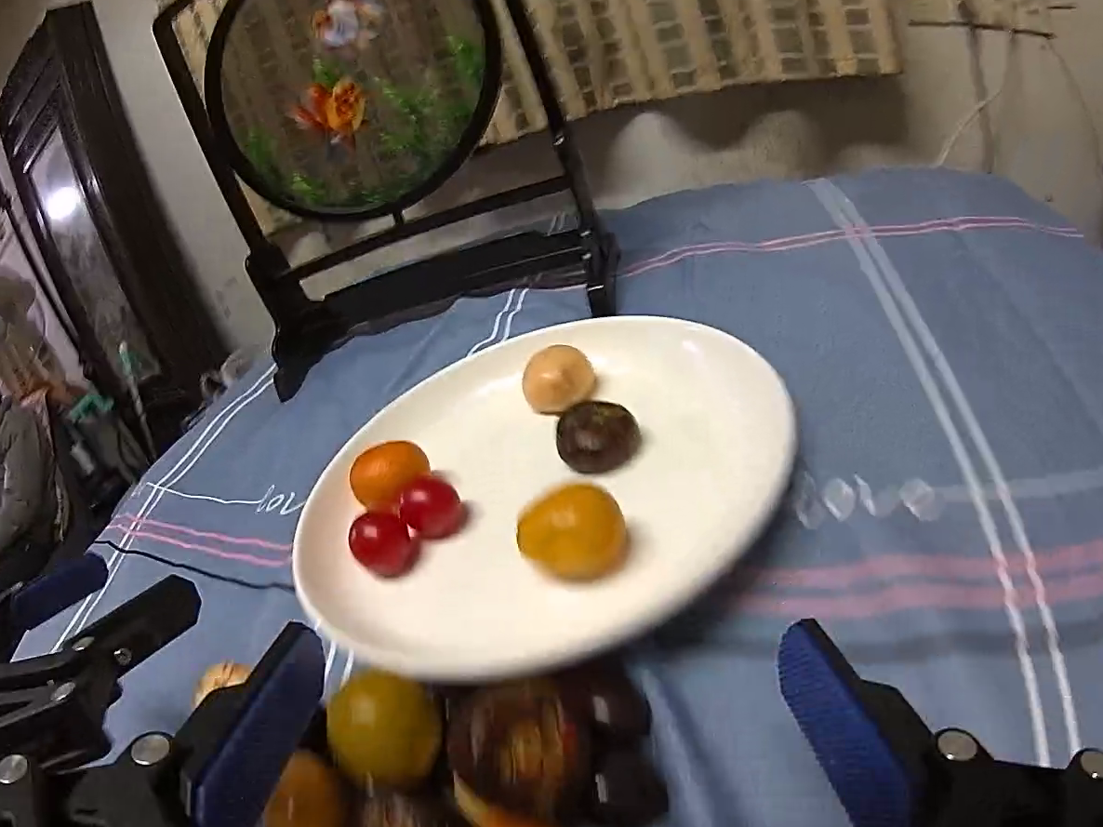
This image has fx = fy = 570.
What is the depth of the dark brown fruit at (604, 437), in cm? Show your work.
Real size: about 4.2 cm
Opposite edges: (555, 437), (640, 437)
Size in the image = 640 - 555 = 85 px
Distance = focal length * real size / size in the image = 570 * 4.2 / 85 = 28.2 cm
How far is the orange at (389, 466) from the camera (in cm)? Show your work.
Real size: about 4.2 cm
Opposite edges: (359, 500), (412, 443)
Size in the image = sqrt((412 - 359)^2 + (500 - 443)^2) = 78 px
Distance = focal length * real size / size in the image = 570 * 4.2 / 78 = 30.7 cm
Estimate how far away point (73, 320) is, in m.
1.37
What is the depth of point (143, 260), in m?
1.21
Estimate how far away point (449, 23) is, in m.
0.36
